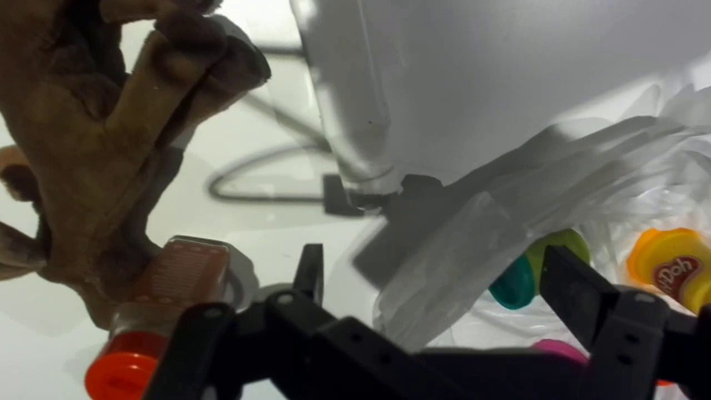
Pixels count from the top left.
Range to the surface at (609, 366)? 3.2 inches.
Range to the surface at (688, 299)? 10.1 inches.
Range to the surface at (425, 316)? 9.3 inches.
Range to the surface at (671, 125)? 10.4 inches.
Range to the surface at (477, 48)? 9.4 inches.
